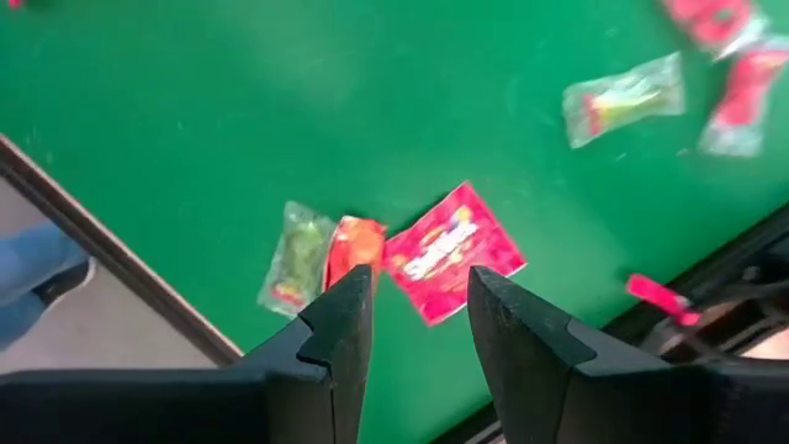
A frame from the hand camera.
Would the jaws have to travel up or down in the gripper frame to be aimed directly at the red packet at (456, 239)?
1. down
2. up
1
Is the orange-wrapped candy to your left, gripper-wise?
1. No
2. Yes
2
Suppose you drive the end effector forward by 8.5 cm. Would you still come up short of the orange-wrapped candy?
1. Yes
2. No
1
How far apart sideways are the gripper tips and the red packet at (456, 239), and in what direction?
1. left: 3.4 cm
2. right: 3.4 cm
2
